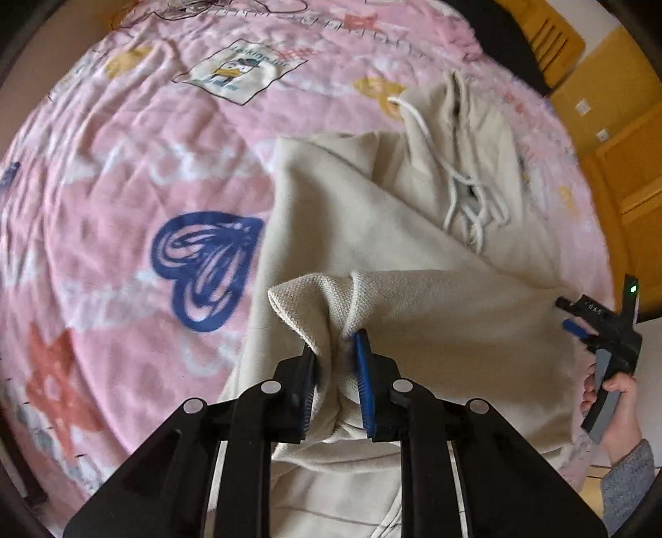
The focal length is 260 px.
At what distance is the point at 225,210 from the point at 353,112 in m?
0.221

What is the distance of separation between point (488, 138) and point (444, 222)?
0.815 ft

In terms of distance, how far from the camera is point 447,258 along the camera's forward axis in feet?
0.771

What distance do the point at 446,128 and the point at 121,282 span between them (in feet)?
1.516

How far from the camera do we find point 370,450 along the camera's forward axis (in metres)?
0.168

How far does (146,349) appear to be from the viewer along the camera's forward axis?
0.175 m

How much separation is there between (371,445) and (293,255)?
16.9 cm

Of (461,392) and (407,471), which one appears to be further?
(461,392)

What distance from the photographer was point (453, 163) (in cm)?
29.7

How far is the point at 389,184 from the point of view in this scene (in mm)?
256

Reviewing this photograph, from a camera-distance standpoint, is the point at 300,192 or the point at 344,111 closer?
the point at 300,192

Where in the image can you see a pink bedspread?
[124,166]

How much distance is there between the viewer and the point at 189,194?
218mm

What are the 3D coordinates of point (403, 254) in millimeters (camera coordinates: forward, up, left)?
(229, 17, -67)

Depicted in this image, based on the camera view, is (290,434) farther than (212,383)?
No

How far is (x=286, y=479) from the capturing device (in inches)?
6.77

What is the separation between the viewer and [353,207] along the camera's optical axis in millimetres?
224

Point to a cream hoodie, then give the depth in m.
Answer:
(372, 215), 0.226 m

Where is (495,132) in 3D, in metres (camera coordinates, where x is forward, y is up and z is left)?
(0.337, 0.257, -0.299)
